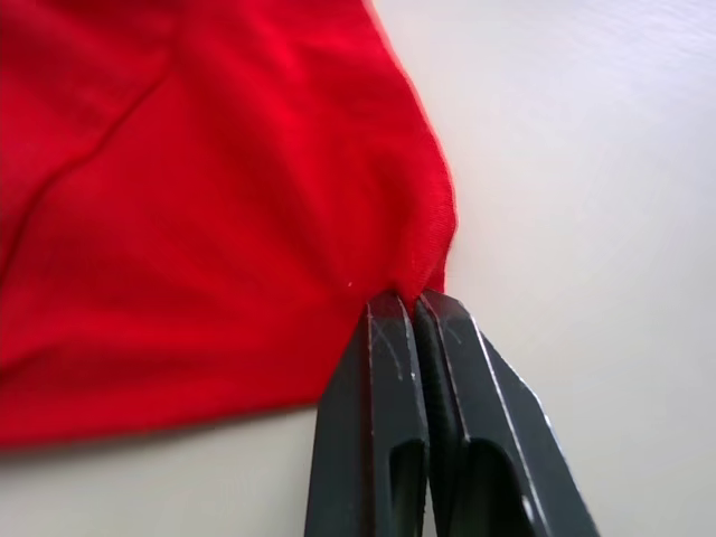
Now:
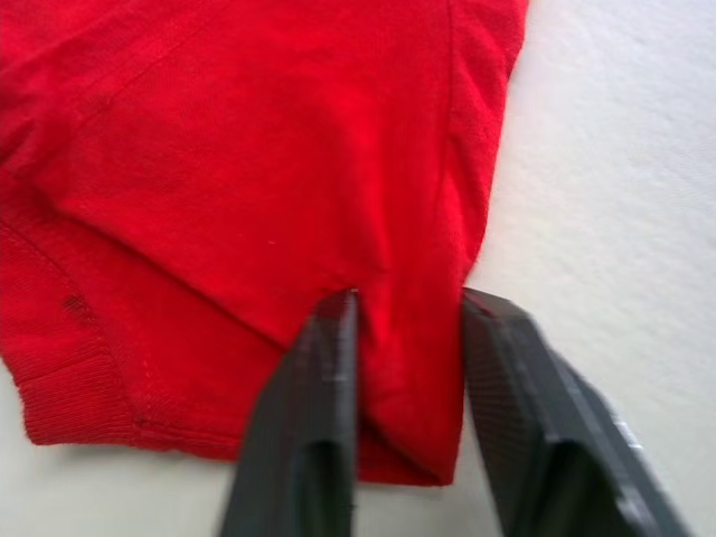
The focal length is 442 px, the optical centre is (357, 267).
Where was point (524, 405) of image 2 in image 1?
on the gripper
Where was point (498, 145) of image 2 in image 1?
moved
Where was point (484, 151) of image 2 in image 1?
moved
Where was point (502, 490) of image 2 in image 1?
on the gripper
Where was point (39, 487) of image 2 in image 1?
out of view
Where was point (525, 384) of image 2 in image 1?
on the gripper
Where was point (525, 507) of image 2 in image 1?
on the gripper
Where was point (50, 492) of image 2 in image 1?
out of view
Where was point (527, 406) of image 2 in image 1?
on the gripper
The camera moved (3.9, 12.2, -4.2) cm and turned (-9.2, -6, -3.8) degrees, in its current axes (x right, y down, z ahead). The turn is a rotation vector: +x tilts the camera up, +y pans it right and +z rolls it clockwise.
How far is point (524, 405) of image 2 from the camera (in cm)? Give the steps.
Match in image 1: it moves with the camera, so can't triangulate
Estimated depth ~ 6.2 cm
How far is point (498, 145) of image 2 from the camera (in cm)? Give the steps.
Match in image 1: it moved, so can't triangulate
Estimated depth ~ 10.5 cm
